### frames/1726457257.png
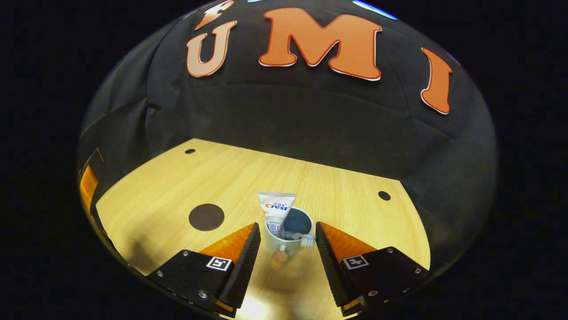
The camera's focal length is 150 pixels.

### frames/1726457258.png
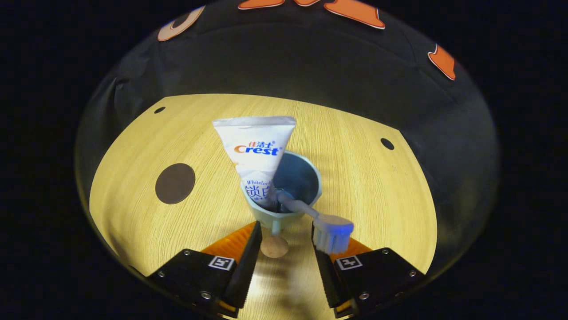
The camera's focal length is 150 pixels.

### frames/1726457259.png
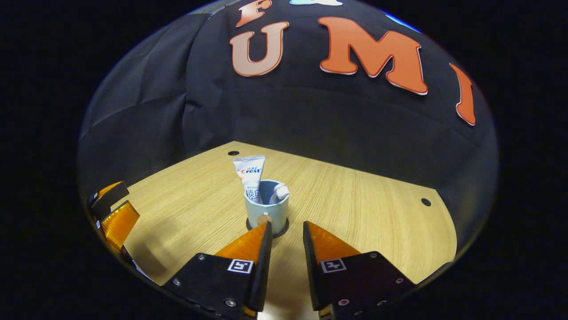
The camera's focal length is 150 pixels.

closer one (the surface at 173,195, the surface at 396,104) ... surface at 396,104
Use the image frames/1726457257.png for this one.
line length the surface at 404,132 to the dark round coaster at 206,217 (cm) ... 60.7
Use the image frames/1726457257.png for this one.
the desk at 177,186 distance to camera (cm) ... 32.7
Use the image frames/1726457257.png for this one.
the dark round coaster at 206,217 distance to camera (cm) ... 26.1
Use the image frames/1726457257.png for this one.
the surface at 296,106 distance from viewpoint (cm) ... 39.9
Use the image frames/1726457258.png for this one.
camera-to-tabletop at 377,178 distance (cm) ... 25.9
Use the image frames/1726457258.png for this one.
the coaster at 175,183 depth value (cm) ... 19.7
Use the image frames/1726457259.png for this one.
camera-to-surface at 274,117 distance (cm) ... 47.8
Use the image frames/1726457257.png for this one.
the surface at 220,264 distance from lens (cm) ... 6.0
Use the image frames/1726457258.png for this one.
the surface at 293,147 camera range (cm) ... 28.7
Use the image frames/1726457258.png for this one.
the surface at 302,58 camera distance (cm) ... 26.6
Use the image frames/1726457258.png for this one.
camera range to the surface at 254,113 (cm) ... 35.2
